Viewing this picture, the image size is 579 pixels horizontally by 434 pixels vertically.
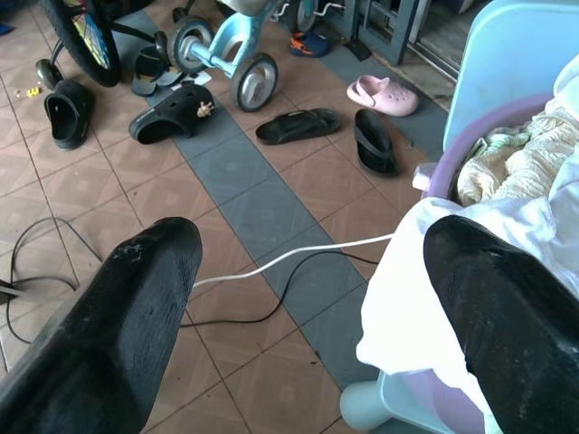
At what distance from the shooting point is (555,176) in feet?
0.821

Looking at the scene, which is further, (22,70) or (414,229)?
(22,70)

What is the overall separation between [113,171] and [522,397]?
1131 mm

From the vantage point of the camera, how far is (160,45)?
1144mm

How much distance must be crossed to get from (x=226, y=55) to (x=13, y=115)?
2.296 feet

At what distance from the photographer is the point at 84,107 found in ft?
3.619

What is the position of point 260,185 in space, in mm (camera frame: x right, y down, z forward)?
(-87, -86, 1004)

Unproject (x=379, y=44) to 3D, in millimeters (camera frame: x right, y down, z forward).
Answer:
(284, -557, 1167)

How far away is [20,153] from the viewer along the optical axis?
3.528ft

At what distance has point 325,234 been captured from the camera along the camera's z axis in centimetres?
93.4

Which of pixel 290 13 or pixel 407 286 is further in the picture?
pixel 290 13

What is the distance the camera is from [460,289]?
3.25 inches

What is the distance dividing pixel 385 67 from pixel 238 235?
0.734m

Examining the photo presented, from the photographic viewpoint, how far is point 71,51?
0.944 meters

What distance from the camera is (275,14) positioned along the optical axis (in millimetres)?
1240

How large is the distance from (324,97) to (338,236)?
0.470 meters

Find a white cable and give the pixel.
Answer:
(298, 252)

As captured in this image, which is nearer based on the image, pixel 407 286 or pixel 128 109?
pixel 407 286
